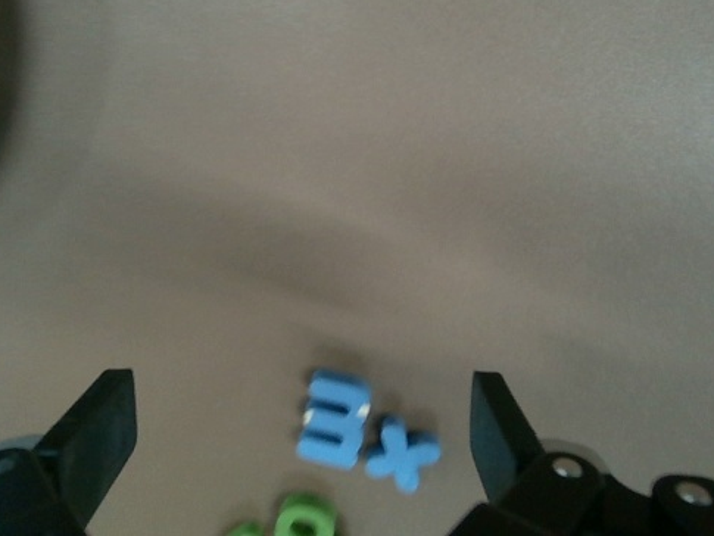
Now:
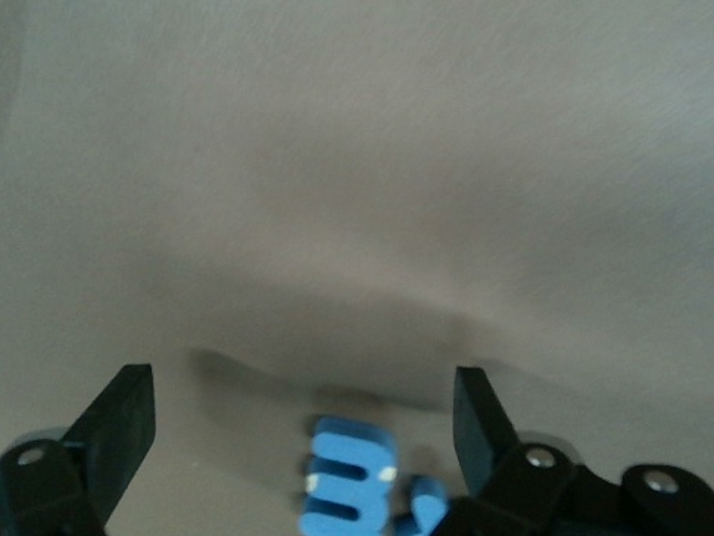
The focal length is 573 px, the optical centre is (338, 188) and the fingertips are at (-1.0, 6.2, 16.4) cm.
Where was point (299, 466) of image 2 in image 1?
[298, 406]
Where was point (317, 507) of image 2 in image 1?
[310, 437]
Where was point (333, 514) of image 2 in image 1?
[322, 442]
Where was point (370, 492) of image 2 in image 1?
[350, 425]
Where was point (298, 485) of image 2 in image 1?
[296, 421]
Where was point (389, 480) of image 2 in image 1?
[365, 415]
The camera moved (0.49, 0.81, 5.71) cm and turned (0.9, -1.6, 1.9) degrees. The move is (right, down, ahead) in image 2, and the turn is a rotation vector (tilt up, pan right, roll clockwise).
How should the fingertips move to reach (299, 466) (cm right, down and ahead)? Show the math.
Same point in image 1: (298, 406)
Lens distortion: small
Without the rotation = (298, 406) rotated by (-0.9, 1.6, -1.9) degrees = (321, 417)
Shift in y = 417 - 466 = -49 px
Pixels from centre = 417 - 188 = 229 px
Depth = (focal length × move down - pixels from centre × move ahead) / shift = (573 × 0.81 - 229 × 5.71) / (-49) = (464.13 - 1307.59) / (-49) = -843.46 / (-49) = 17.2 cm
Right of the camera = (x - centre x) × depth / focal length = (299 - 338) × 17.2 / 573 = -1.2 cm
Down from the camera = (y - centre y) × depth / focal length = (466 - 188) × 17.2 / 573 = 8.3 cm
From the fingertips = (right, down, depth) - fingertips = (-1.2, 8.3, 17.2) - (-1.0, 6.2, 16.4) = (-0.2, 2.1, 0.8) cm
Between the fingers? no
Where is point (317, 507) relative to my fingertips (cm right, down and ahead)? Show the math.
Same point in image 1: (310, 437)
Lens distortion: small
Without the rotation = (310, 437) rotated by (-0.9, 1.6, -1.9) degrees = (334, 448)
Shift in y = 448 - 507 = -59 px
Pixels from centre = 448 - 188 = 260 px
Depth = (focal length × move down - pixels from centre × move ahead) / shift = (573 × 0.81 - 260 × 5.71) / (-59) = (464.13 - 1484.6) / (-59) = -1020.47 / (-59) = 17.3 cm
Right of the camera = (x - centre x) × depth / focal length = (317 - 338) × 17.3 / 573 = -0.6 cm
Down from the camera = (y - centre y) × depth / focal length = (507 - 188) × 17.3 / 573 = 9.6 cm
From the fingertips = (right, down, depth) - fingertips = (-0.6, 9.6, 17.3) - (-1.0, 6.2, 16.4) = (0.4, 3.4, 0.9) cm
Between the fingers? no
